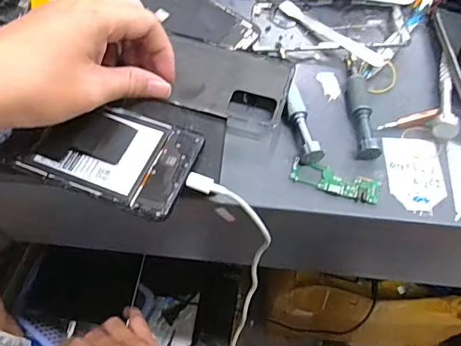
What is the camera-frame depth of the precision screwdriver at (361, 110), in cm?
34.5
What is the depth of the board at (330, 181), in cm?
32.0
